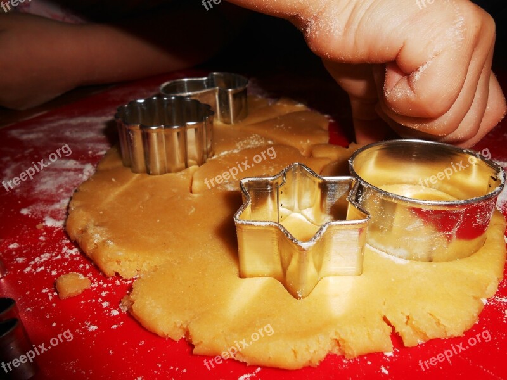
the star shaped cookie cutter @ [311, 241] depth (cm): 21.5
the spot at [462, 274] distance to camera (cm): 23.6
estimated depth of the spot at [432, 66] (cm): 23.7
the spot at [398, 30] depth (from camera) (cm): 24.1
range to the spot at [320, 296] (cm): 22.8
